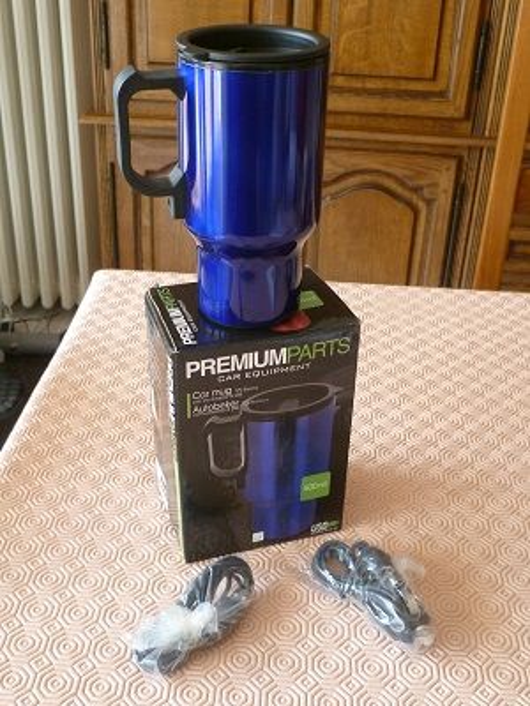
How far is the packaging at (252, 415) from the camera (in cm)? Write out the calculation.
Opposite edges: (194, 282), (194, 562)
True span: about 20.4 cm
Apparent span = 562 - 282 = 280 px
Focal length: about 800 px
Distance = focal length * true span / apparent span = 800 * 20.4 / 280 = 58.3 cm
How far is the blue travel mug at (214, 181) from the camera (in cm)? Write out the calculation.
Opposite edges: (219, 24), (219, 326)
True span: about 18.3 cm
Apparent span = 326 - 24 = 302 px
Distance = focal length * true span / apparent span = 800 * 18.3 / 302 = 48.5 cm
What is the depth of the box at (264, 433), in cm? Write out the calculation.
Opposite edges: (194, 283), (194, 562)
True span: about 20.3 cm
Apparent span = 562 - 283 = 279 px
Distance = focal length * true span / apparent span = 800 * 20.3 / 279 = 58.2 cm
